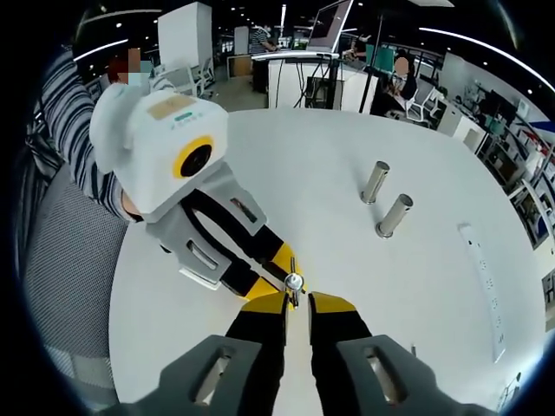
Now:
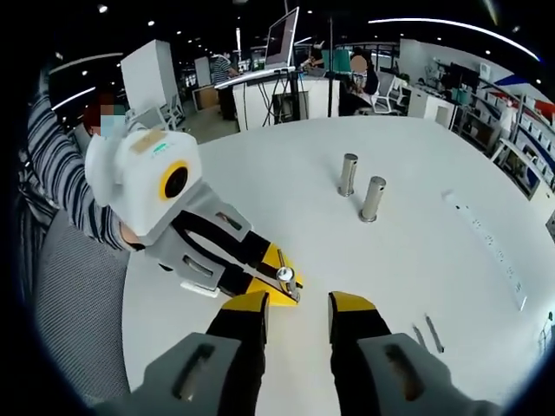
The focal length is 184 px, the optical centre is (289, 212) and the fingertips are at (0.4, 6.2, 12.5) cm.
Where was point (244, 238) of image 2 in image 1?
[257, 233]
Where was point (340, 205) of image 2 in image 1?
[359, 213]
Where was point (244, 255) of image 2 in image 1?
[254, 249]
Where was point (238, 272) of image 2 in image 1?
[245, 269]
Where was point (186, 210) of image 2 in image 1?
[199, 189]
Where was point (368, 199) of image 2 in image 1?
[390, 215]
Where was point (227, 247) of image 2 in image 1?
[237, 238]
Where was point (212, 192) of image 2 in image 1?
[232, 176]
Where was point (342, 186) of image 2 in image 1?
[365, 192]
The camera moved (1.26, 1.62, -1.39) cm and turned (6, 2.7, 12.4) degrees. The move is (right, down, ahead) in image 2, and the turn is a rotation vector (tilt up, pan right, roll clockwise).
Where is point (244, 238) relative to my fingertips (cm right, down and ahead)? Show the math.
Match in image 1: (257, 233)
Lens distortion: small
Without the rotation = (257, 233) rotated by (-6, -2.7, -12.4) degrees = (255, 261)
Parallax in y = 261 - 238 = 23 px
Pixels from centre = 261 - 212 = 49 px
Depth = (focal length · move down - pixels from centre · move ahead) / parallax = (184 · 1.62 - 49 · (-1.39)) / 23 = (298.08 - (-68.11)) / 23 = 366.19 / 23 = 15.9 cm
Right of the camera = (x - centre x) · depth / focal length = (244 - 289) · 15.9 / 184 = -3.9 cm
Down from the camera = (y - centre y) · depth / focal length = (238 - 212) · 15.9 / 184 = 2.2 cm
From the fingertips = (right, down, depth) - fingertips = (-3.9, 2.2, 15.9) - (0.4, 6.2, 12.5) = (-4.3, -4.0, 3.4) cm
Between the fingers? no
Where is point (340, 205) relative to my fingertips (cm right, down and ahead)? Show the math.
Match in image 1: (359, 213)
Lens distortion: too large to triangulate
Depth ≈ 25.9 cm
Right of the camera ≈ 7.4 cm
Down from the camera ≈ -1.0 cm
From the fingertips = (right, down, depth) - fingertips = (7.4, -1.0, 25.9) - (0.4, 6.2, 12.5) = (7.0, -7.2, 13.4) cm
Between the fingers? no
